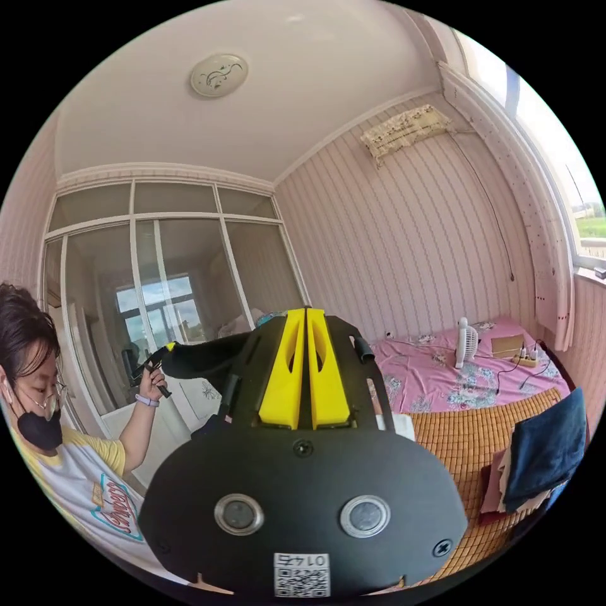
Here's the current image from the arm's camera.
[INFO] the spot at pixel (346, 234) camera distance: 172.5 cm
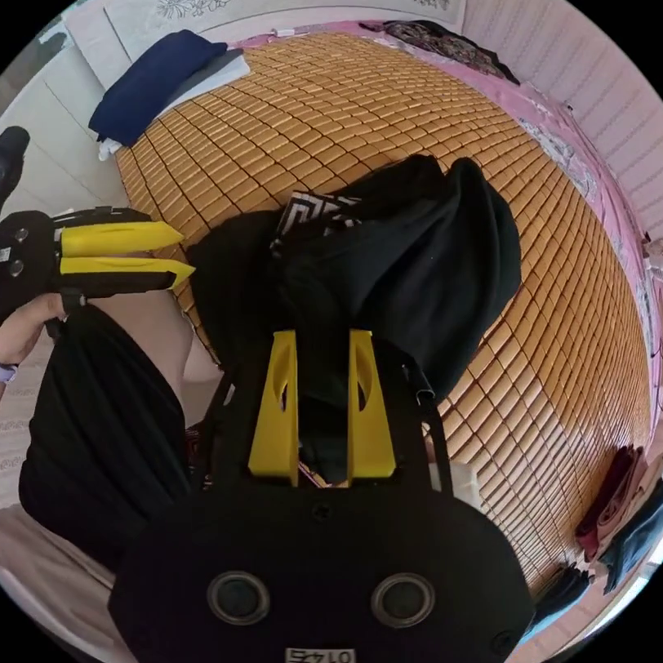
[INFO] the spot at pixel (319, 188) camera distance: 22.6 cm
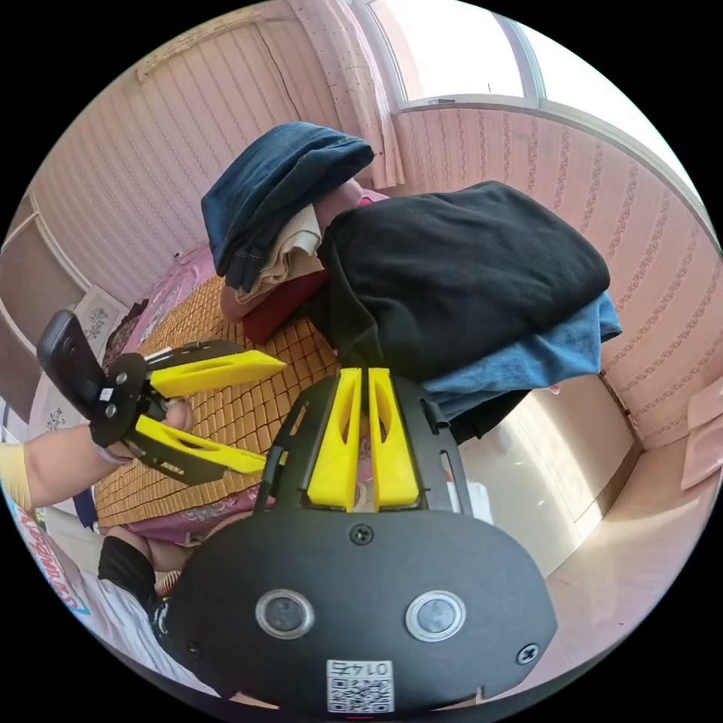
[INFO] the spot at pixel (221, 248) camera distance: 24.4 cm
